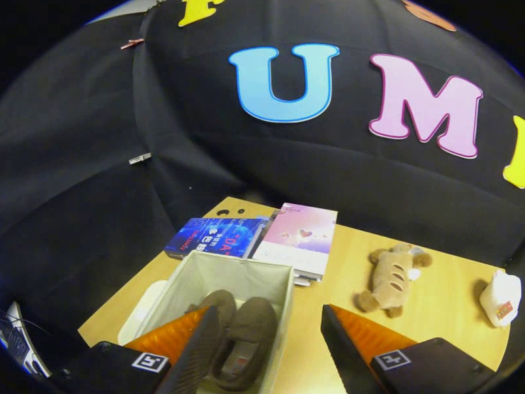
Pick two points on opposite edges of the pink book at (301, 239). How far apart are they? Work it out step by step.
Actual span ≈ 16.0 cm
Endpoints: (267, 231), (331, 247)
Span in pixels = sqrt((331 - 267)^2 + (247 - 231)^2) = 66 px
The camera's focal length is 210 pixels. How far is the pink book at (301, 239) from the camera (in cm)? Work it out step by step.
Distance from the camera = focal length * actual span / span in pixels = 210 * 16.0 / 66 = 50.9 cm
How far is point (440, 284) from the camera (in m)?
0.435
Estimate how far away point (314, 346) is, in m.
0.365
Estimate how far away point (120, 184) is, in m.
0.769
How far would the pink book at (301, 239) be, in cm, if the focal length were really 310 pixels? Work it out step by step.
Distance from the camera = focal length * actual span / span in pixels = 310 * 16.0 / 66 = 75.2 cm
